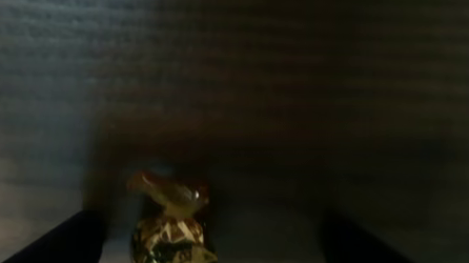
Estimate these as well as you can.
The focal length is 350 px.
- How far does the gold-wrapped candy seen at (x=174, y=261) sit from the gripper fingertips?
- 0.024 m
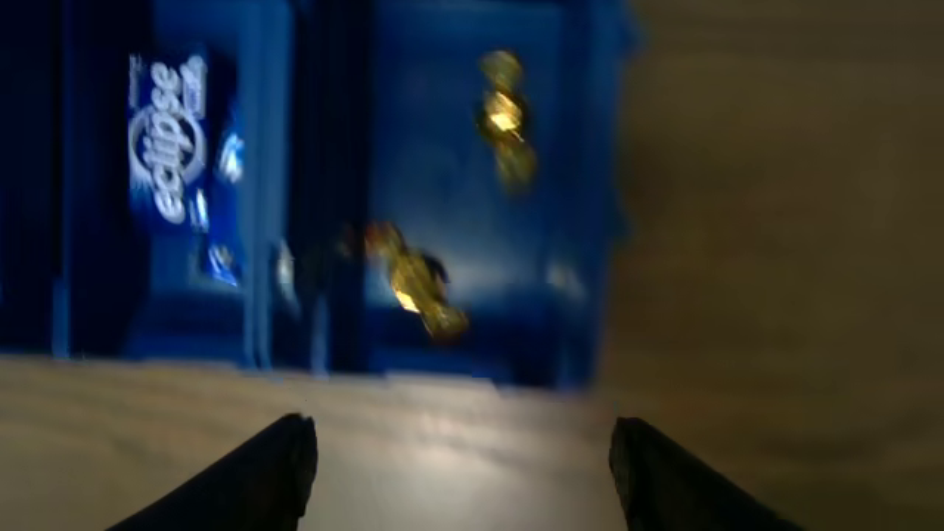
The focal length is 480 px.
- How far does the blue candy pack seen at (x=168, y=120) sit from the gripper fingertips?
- 0.175 m
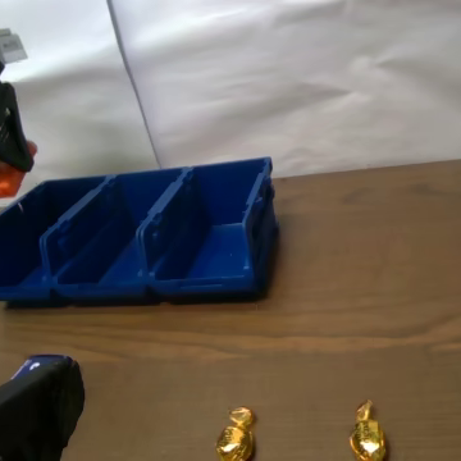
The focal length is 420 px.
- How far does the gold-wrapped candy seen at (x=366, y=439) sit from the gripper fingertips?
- 0.174 m
